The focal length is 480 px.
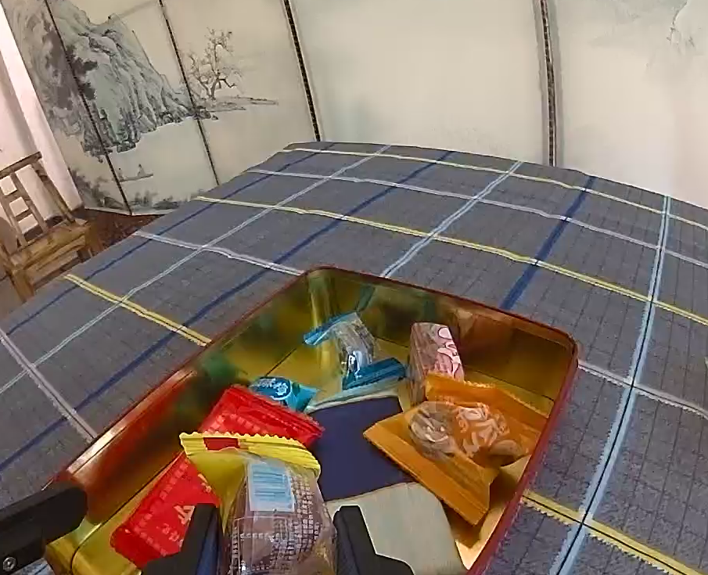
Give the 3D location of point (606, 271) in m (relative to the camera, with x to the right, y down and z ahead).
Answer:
(0.217, -0.024, 0.375)

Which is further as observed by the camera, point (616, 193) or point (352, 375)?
point (616, 193)

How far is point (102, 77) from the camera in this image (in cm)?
135.3

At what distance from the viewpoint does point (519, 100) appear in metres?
0.729

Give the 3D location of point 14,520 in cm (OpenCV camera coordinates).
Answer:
(-9.8, 6.4, 10.2)

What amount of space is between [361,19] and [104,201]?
1426 millimetres

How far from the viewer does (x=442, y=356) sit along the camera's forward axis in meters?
0.252

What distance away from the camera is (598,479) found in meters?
0.209

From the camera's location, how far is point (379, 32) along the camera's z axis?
2.627 ft

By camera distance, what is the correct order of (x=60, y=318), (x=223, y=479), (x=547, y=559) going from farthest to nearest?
(x=60, y=318) → (x=547, y=559) → (x=223, y=479)

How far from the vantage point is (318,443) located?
0.743ft

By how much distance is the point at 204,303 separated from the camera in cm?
39.1

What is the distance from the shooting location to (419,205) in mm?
518

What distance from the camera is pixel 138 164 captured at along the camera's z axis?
1534mm

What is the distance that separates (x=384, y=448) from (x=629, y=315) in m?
0.230

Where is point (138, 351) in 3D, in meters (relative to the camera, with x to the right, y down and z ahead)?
(-0.167, 0.046, 0.346)

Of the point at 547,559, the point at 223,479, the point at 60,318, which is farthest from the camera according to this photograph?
the point at 60,318

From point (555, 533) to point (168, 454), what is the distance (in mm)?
208

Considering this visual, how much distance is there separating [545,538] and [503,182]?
457mm

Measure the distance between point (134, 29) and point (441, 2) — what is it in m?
0.952

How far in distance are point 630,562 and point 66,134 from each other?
211.0 centimetres

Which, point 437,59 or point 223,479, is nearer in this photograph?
point 223,479

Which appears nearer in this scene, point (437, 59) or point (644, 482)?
point (644, 482)
